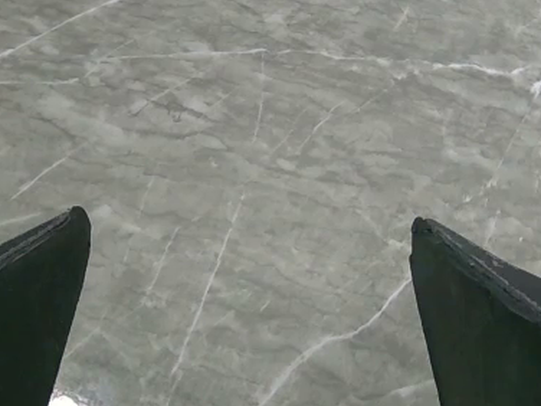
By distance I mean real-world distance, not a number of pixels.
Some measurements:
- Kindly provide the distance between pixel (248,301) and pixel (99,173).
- 9.2 cm
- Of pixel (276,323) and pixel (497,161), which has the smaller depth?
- pixel (276,323)
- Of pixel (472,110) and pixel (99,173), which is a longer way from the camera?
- pixel (472,110)
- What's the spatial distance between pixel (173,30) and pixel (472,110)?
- 18.0 cm
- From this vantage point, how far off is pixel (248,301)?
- 24.3 cm
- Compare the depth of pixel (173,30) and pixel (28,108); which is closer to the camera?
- pixel (28,108)
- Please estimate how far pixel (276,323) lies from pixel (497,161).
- 15.6 cm
